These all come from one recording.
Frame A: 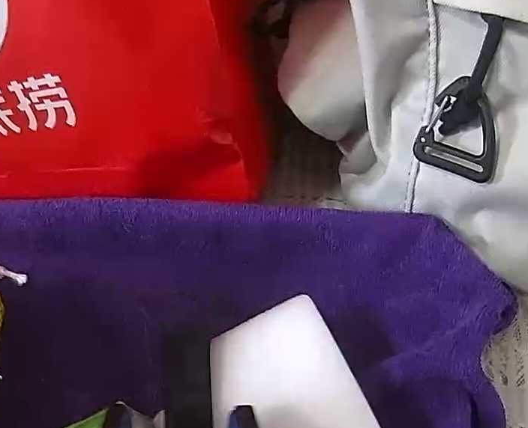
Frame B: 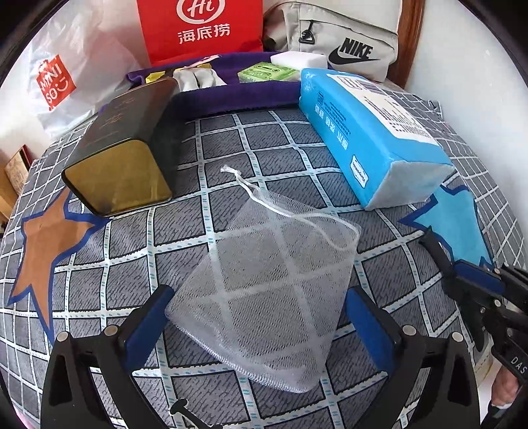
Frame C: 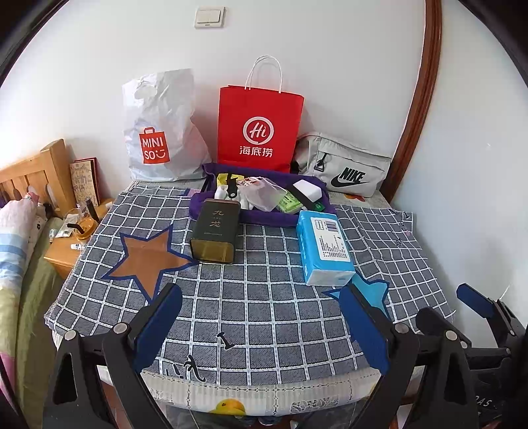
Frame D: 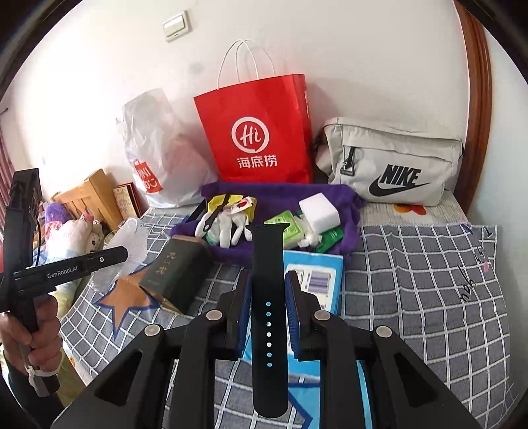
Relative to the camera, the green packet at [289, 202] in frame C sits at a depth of 498 mm.
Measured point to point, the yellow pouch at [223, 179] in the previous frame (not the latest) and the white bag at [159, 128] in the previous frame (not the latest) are 224 mm apart.
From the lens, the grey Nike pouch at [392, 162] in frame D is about 340 mm away.
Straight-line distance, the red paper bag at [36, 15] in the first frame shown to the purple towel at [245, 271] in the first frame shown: 137 mm.
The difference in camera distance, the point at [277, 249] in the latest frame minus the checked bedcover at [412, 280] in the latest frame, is -121 mm.
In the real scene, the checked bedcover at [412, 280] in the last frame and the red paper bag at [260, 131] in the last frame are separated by 401 mm, point to point.
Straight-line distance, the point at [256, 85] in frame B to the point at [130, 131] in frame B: 149 mm.
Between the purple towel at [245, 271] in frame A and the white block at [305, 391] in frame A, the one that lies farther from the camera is the purple towel.
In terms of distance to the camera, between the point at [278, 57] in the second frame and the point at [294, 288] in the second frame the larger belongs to the point at [278, 57] in the second frame.
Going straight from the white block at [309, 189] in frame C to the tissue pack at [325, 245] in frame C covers 203 mm.
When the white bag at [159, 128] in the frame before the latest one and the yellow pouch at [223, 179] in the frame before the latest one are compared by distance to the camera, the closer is the white bag.
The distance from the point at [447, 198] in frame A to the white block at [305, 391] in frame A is 101 mm.
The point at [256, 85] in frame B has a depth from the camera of 179 mm.
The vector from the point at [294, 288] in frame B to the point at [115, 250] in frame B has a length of 128 mm.
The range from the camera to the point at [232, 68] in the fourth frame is 404 mm.
